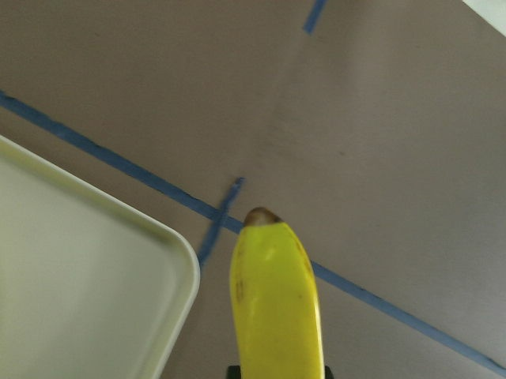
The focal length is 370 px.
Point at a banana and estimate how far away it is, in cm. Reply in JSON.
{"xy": [273, 286], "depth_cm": 12.0}
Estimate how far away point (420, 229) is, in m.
0.371
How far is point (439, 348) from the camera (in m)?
0.353
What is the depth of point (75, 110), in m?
0.266
